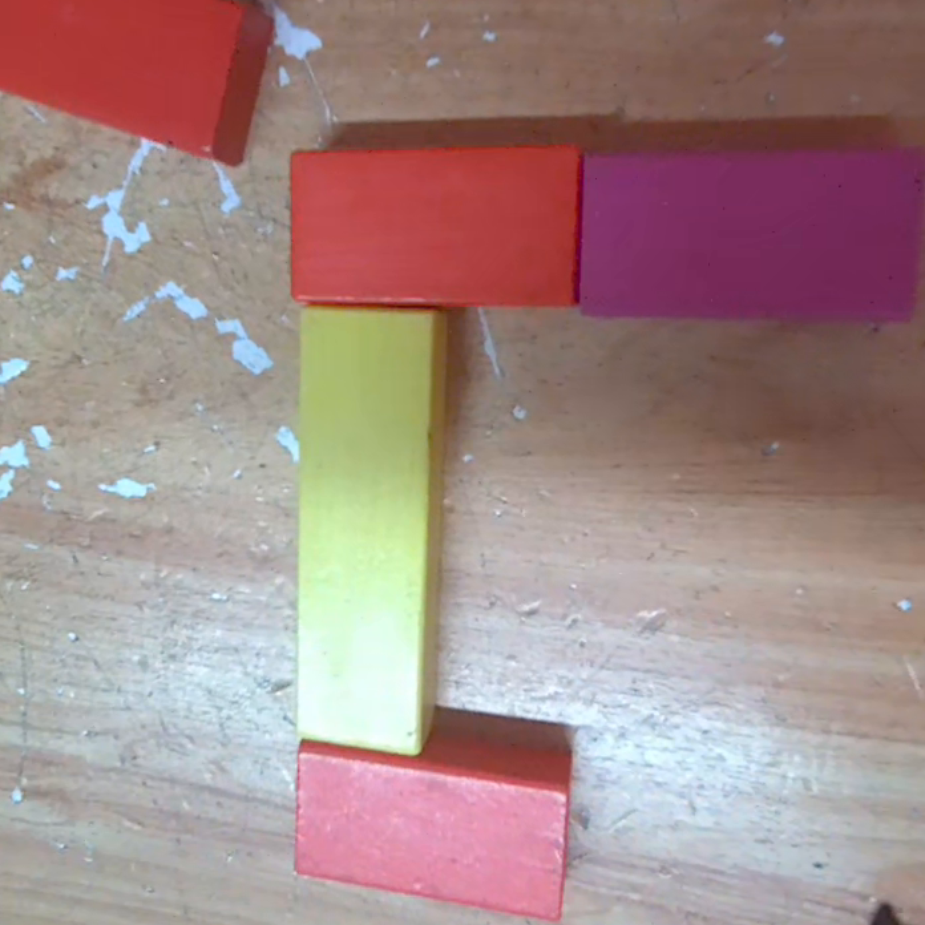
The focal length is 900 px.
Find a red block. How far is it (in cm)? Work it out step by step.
Location: (431, 829)
Edges: (297, 786), (569, 825)
Size in pixels = √((569 − 297)² + (825 − 786)²) = 275 px
Real size ≈ 6.0 cm
Depth = focal length × real size / size in pixels = 900 × 6.0 / 275 = 19.6 cm
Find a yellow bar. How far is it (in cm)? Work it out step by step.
Location: (367, 526)
Edges: (364, 749), (374, 309)
Size in pixels = √((374 − 364)² + (749 − 309)²) = 440 px
Real size ≈ 8.8 cm
Depth = focal length × real size / size in pixels = 900 × 8.8 / 440 = 18.0 cm
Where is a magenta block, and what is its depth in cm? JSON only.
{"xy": [751, 235], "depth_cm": 16.5}
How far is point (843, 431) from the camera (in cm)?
18.0
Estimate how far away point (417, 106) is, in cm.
19.0
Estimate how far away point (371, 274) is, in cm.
18.1
